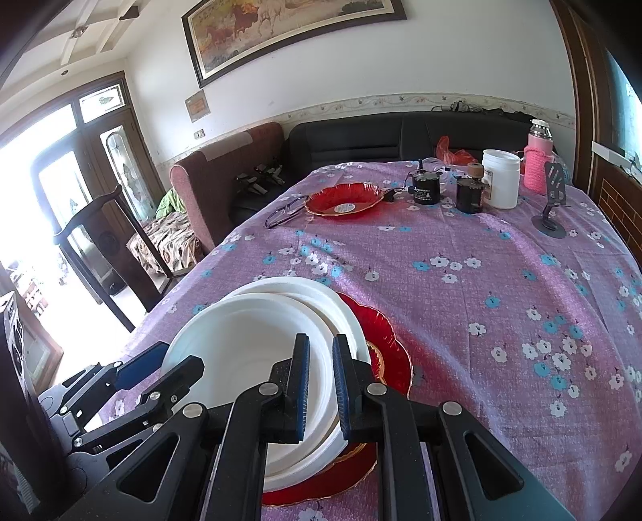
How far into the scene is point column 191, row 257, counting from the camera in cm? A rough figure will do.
The z-distance from the camera to point column 191, row 257 is 159 cm.
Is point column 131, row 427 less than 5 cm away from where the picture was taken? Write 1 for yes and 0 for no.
0
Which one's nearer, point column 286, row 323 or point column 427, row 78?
Between point column 286, row 323 and point column 427, row 78, the one that comes first in depth is point column 286, row 323.
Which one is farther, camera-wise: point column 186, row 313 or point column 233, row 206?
Of the two, point column 186, row 313 and point column 233, row 206, the farther is point column 233, row 206.
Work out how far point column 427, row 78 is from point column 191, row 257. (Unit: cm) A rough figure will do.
The distance separating point column 427, row 78 and point column 191, row 257 is roughly 207 cm.
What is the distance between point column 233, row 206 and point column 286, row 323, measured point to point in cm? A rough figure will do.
As the crow flies, point column 233, row 206 to point column 286, row 323 is 144 cm.
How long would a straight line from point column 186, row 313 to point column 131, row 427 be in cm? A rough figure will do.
From point column 186, row 313 to point column 131, row 427 it is 28 cm.
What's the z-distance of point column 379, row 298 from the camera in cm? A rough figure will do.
Seen from the camera, point column 379, row 298 lies at a depth of 28 cm.
